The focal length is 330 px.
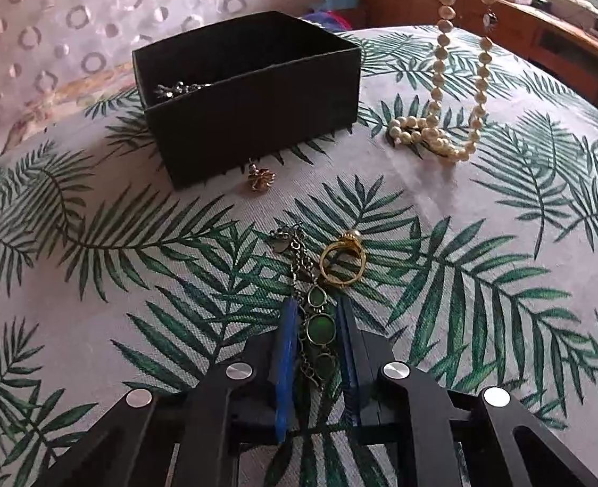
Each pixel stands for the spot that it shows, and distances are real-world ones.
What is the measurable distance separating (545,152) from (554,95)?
0.143 meters

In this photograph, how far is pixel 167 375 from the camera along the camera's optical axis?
11.9 centimetres

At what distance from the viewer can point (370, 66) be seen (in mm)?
270

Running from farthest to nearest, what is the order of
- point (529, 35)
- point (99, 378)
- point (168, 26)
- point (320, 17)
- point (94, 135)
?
1. point (168, 26)
2. point (320, 17)
3. point (529, 35)
4. point (94, 135)
5. point (99, 378)

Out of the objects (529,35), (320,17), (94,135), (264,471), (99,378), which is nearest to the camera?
(264,471)

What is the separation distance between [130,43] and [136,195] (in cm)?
197.0

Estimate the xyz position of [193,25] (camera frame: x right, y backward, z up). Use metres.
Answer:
(-0.667, -1.609, 1.315)

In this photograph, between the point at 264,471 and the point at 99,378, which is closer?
the point at 264,471

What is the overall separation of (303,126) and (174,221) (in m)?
0.094

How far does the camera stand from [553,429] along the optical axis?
0.087 m

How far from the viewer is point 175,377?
118mm

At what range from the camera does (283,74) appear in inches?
6.15

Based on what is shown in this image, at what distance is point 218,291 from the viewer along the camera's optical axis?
0.141 m

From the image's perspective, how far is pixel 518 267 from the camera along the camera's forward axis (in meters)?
0.136

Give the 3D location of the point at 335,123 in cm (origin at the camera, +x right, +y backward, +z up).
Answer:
(2.3, -20.1, 7.7)

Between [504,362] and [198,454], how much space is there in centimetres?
12.0

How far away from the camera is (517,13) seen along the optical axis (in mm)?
814

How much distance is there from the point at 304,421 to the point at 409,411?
0.057 metres

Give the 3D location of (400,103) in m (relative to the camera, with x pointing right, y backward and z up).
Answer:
(0.077, -0.226, 0.107)

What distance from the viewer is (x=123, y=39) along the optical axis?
144.9 centimetres

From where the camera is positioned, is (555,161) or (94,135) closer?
(555,161)

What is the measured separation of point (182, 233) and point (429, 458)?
5.84 inches
